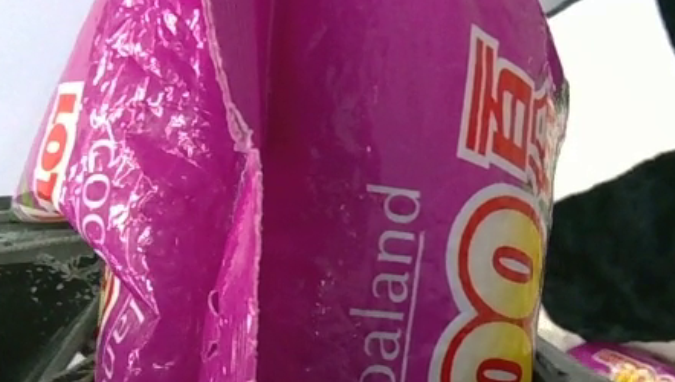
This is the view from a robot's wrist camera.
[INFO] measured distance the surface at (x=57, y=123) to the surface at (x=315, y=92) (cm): 4
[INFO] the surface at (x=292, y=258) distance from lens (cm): 9
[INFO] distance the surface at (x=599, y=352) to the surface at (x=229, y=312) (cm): 49
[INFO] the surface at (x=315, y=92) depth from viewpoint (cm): 9
